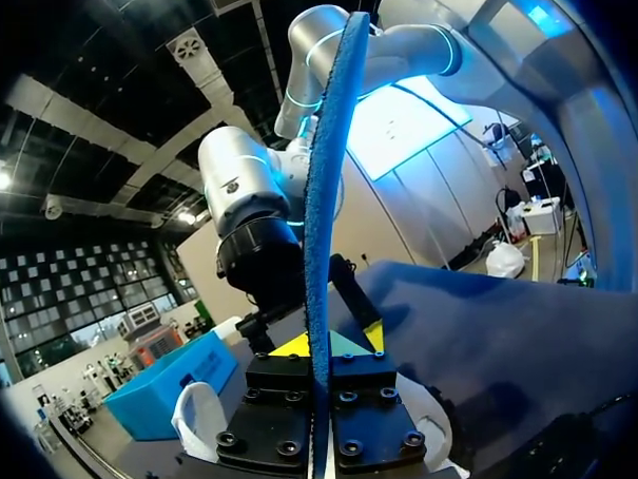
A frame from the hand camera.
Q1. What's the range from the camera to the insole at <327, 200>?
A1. It's roughly 0.2ft from the lens.

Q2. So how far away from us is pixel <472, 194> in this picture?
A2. I'd estimate 6.6ft.

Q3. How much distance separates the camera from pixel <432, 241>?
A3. Somewhere near 6.7ft.

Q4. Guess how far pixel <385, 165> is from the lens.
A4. Depth: 5.7ft.

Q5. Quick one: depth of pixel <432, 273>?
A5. Close to 1.6ft.

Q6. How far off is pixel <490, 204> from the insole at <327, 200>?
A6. Straight line: 9.2ft.

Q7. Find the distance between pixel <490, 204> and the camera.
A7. 6.6ft.

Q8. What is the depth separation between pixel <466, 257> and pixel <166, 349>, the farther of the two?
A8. About 1.1ft.

